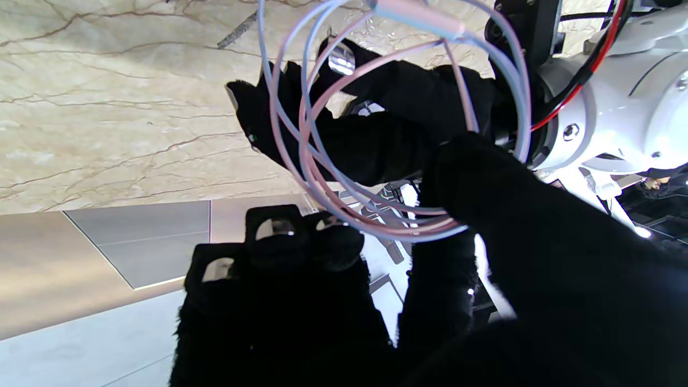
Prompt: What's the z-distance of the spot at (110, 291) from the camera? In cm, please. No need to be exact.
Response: 39

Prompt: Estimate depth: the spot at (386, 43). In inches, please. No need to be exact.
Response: 14

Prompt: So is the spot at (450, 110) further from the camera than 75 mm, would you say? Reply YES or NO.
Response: YES

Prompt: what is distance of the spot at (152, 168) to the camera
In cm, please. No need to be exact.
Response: 36

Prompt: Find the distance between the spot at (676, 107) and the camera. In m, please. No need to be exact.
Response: 0.17

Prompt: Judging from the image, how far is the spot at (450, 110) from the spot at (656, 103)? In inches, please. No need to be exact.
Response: 5

